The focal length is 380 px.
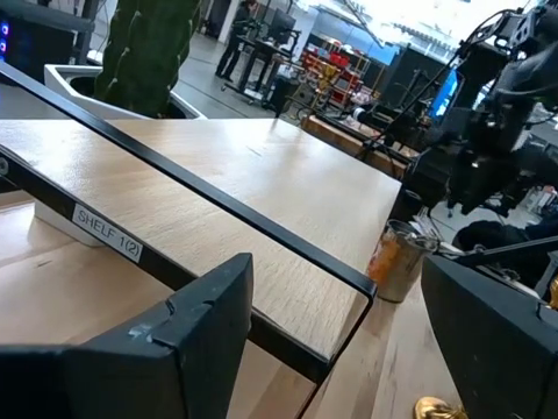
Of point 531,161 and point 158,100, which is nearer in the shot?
point 158,100

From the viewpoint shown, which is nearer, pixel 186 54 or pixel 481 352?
pixel 481 352

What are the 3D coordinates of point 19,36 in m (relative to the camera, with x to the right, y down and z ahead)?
(-1.396, -0.931, 2.126)

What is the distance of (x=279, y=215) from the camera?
23.5 centimetres

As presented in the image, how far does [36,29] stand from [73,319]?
7.967ft

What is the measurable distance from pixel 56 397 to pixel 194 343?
29mm

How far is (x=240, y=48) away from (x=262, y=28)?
0.248m

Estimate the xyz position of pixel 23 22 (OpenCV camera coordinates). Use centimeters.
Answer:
(-135.7, -99.6, 210.4)

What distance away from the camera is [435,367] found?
41.1cm

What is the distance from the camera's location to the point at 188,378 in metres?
0.062

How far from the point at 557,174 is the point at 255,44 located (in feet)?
9.843

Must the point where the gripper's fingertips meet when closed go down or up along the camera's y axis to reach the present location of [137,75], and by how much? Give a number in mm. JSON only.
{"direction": "up", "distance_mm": 137}

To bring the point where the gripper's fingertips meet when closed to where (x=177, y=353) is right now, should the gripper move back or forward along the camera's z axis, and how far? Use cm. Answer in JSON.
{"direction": "back", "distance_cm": 5.0}

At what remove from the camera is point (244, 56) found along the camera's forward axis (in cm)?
324.1

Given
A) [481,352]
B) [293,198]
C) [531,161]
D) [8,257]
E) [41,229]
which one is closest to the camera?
[481,352]

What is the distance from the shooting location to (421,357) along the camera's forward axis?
0.420 metres

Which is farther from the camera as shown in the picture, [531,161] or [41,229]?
[531,161]

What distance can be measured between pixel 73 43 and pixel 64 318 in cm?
244.3

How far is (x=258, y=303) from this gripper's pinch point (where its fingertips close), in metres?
0.037

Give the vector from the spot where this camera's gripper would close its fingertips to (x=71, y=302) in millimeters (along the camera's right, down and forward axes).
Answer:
(-182, 53, 200)

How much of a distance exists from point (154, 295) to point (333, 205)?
18.2 cm

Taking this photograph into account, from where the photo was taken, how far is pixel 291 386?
12.27 inches

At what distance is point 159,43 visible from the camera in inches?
13.00

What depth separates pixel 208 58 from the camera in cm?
341.9

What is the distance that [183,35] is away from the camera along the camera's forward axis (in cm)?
33.3

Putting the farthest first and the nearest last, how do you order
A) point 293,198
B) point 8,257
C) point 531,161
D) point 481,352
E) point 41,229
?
point 531,161, point 41,229, point 8,257, point 293,198, point 481,352

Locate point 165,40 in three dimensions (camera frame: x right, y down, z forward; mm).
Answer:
(-96, -145, 330)
